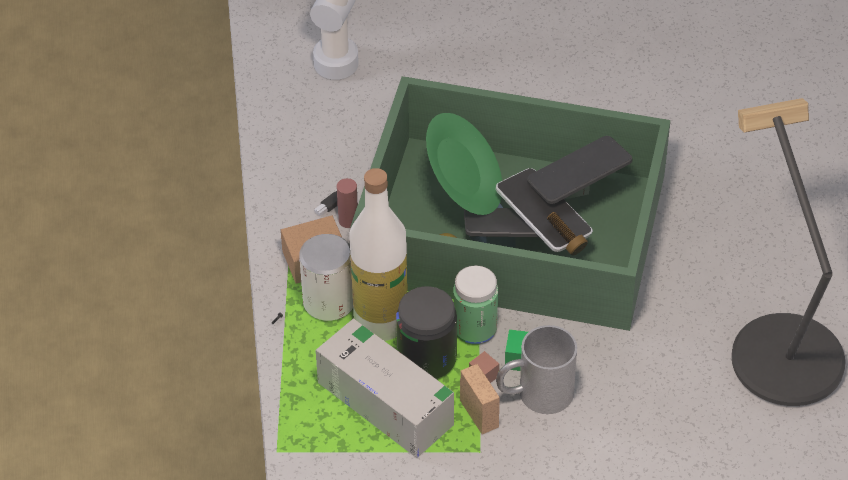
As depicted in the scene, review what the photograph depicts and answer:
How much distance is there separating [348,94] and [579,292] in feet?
1.84

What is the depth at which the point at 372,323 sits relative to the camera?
3.02m

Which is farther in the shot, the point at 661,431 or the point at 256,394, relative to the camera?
the point at 256,394

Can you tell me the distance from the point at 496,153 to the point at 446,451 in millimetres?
545

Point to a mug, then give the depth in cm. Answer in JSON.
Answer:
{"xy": [544, 370], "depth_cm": 289.4}

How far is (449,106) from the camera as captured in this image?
322.4 cm

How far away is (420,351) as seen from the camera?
2952 millimetres

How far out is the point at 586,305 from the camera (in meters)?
3.04

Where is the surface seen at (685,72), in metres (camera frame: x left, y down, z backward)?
(-0.405, -0.260, -3.386)

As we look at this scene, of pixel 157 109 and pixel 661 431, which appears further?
pixel 157 109

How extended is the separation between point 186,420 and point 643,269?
45.06 inches

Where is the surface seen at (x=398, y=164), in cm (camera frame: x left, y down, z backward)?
(3.8, -11.2, -324.5)

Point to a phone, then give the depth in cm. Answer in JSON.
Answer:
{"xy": [579, 169], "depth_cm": 312.0}

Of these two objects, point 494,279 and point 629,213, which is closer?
point 494,279

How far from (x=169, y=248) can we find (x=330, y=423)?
4.355 feet

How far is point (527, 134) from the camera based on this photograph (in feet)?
10.60

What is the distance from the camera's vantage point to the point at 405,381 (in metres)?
2.91

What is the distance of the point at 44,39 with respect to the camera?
4.59 meters

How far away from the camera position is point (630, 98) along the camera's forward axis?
335.1cm
